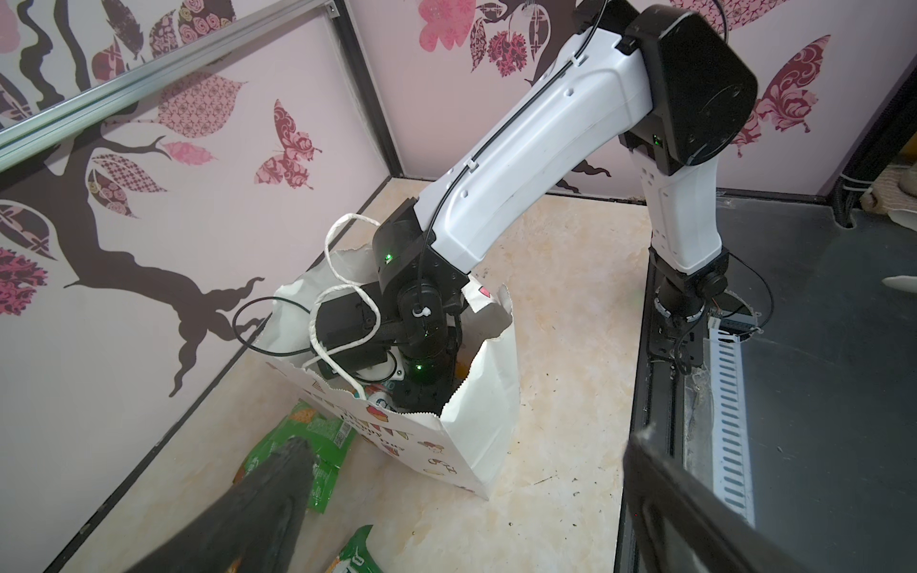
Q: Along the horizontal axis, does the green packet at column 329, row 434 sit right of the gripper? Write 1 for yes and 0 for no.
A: 0
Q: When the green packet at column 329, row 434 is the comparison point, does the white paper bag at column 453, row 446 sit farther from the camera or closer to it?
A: closer
